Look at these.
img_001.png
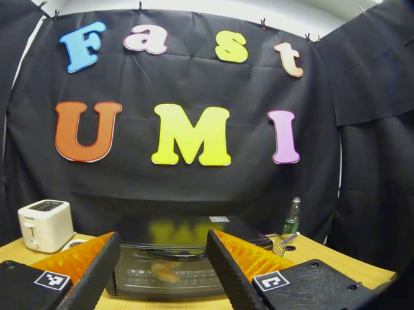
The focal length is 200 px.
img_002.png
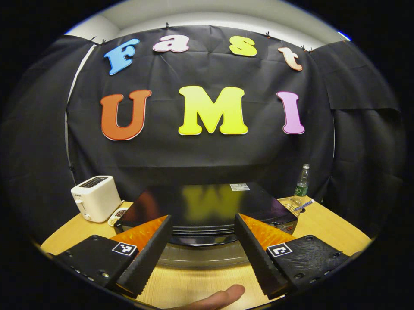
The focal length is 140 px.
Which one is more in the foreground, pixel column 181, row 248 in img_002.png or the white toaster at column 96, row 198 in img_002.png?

pixel column 181, row 248 in img_002.png

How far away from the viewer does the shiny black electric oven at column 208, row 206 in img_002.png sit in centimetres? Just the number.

23.8

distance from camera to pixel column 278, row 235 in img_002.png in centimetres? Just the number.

7.9

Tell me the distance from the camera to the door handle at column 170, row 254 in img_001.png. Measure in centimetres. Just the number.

28.4

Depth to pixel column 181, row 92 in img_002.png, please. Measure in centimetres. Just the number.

60.3

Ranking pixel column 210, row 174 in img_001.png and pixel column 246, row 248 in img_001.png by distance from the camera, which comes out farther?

pixel column 210, row 174 in img_001.png

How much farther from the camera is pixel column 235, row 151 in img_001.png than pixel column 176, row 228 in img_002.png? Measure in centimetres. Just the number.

67.5

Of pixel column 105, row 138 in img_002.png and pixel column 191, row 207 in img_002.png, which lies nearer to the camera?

pixel column 191, row 207 in img_002.png

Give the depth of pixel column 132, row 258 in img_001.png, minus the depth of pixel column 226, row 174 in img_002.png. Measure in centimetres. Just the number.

-34.8

